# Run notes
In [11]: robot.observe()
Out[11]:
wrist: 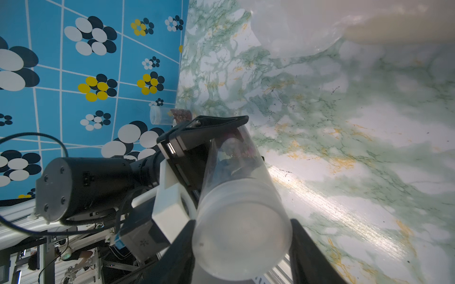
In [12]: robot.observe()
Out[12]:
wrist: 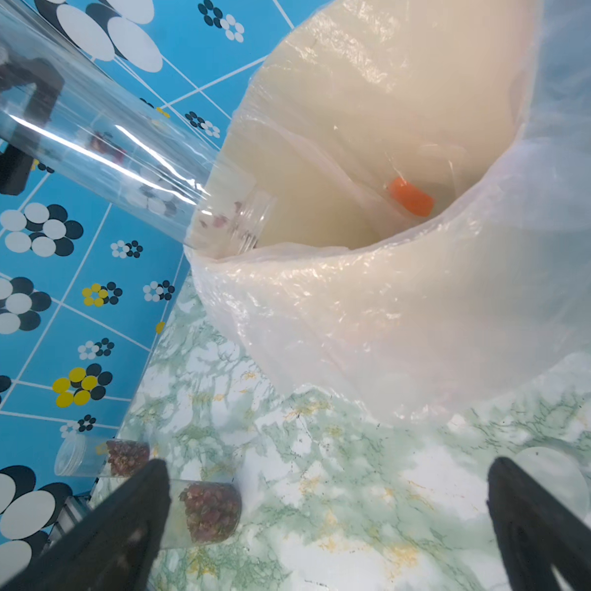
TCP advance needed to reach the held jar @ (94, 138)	0.14 m
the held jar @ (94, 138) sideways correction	Left 0.13 m
